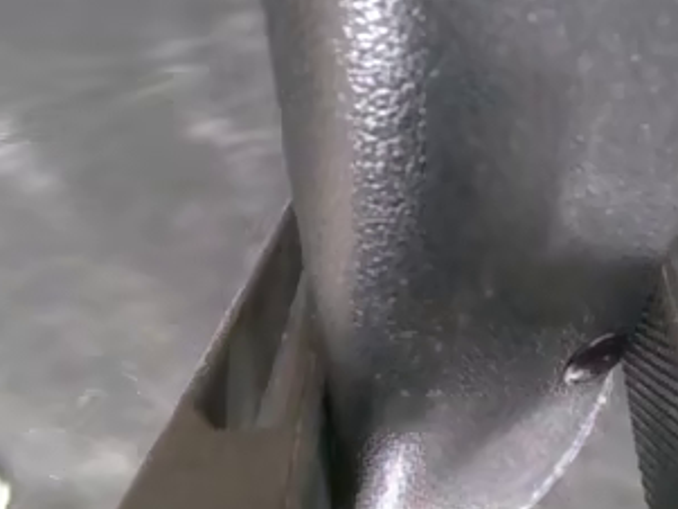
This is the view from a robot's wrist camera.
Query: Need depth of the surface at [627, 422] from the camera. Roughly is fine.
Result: about 17 cm
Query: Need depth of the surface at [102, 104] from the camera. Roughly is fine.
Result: about 13 cm
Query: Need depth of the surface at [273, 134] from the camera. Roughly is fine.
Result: about 13 cm
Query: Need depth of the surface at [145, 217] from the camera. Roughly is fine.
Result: about 14 cm
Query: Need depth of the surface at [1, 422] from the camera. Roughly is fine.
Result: about 20 cm
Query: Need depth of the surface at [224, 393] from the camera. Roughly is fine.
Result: about 9 cm
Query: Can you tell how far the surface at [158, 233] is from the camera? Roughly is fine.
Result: about 15 cm
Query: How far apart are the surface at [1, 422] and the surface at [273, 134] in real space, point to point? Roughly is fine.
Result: about 13 cm
